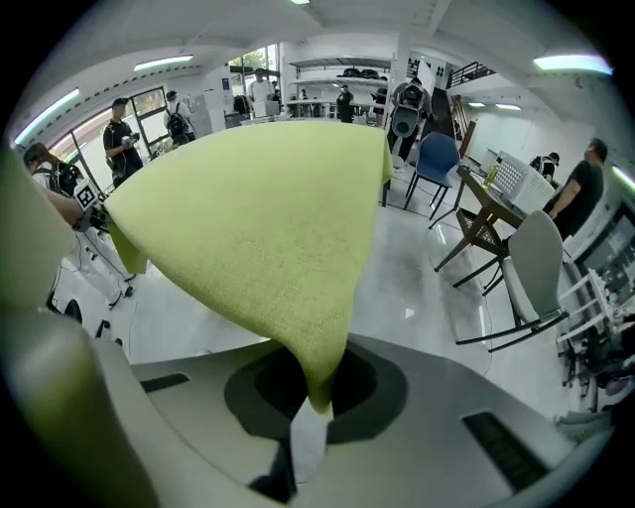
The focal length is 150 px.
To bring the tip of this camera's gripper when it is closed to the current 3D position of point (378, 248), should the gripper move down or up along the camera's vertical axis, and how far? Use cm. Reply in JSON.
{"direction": "up", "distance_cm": 13.6}

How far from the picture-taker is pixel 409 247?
152.1cm

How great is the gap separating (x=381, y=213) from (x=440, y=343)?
62.25 inches

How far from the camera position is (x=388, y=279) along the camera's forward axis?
1.300 m

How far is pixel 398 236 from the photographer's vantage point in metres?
1.619

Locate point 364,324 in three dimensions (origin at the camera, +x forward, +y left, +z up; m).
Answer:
(1.071, -0.350, -0.521)

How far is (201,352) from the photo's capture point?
906 millimetres

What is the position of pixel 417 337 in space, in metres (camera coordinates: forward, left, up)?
(0.978, -0.769, -0.635)

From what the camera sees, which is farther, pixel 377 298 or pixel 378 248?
pixel 378 248

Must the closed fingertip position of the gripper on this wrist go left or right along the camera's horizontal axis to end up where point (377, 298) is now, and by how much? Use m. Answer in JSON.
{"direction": "right", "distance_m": 0.500}

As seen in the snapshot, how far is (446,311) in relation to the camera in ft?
3.543

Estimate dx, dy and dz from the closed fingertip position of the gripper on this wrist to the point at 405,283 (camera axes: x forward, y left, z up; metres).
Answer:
(1.162, -0.801, -0.192)

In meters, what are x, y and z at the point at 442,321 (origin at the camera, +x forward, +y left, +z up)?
(1.027, -1.057, -0.561)

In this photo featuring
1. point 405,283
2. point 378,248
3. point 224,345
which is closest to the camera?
point 224,345

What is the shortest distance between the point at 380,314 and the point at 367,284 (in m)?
0.277

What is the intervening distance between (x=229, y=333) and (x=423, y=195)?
323.2 cm

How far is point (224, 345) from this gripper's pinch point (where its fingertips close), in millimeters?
1290

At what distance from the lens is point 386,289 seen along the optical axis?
4.084ft

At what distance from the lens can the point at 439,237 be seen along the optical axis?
5.288ft

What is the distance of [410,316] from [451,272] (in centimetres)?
78.1

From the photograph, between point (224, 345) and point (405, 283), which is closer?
point (224, 345)

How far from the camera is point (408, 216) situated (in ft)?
6.036

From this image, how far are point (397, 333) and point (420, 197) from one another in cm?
223.1

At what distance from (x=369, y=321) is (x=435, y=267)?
0.956 metres

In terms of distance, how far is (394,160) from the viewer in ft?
4.940

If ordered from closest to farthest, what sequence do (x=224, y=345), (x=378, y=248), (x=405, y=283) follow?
(x=224, y=345), (x=405, y=283), (x=378, y=248)
